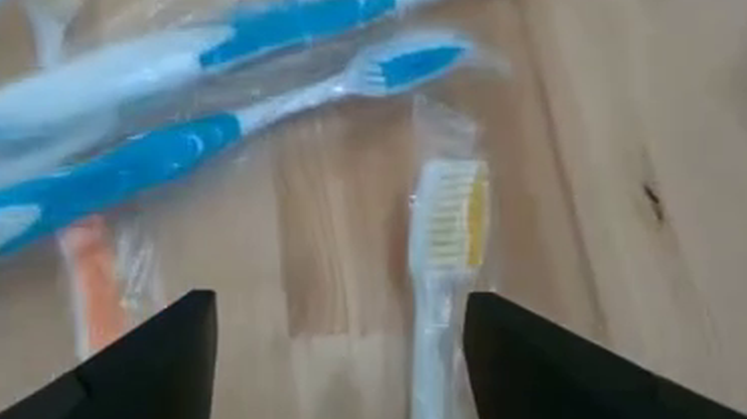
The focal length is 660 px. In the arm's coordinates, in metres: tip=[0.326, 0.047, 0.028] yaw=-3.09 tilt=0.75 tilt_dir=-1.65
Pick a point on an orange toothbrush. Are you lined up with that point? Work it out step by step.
Orange toothbrush: pixel (439, 347)
Going straight down, the gripper lands at: (304, 357)
Gap right in the picture: about 0.032 m
Gap up in the picture: about 0.003 m
Picture right, in the arm's axes = (cos(yaw), sin(yaw)) = (cos(-3.09), sin(-3.09)) = (-0.999, -0.052)
Picture up, in the arm's axes = (-sin(yaw), cos(yaw)) = (0.052, -0.999)
Move = gap right * picture right + gap up * picture up = 0.032 * (-0.999, -0.052) + 0.003 * (0.052, -0.999) = (-0.032, -0.005) m
Goal = tip + move = (0.326, 0.047) + (-0.032, -0.005) = (0.294, 0.042) m
Distance to move = sqrt((-0.032)^2 + (-0.005)^2) = 0.032 m
Lined up (within 0.02 m)? 0.032 >= 0.02, so no
